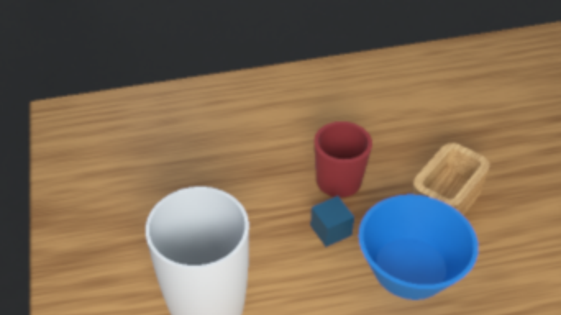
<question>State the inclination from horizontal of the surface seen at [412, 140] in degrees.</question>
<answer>0</answer>
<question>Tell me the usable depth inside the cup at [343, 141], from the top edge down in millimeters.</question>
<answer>60</answer>
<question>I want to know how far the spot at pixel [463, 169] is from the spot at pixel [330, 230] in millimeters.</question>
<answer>175</answer>
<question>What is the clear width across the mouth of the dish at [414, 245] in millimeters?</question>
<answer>104</answer>
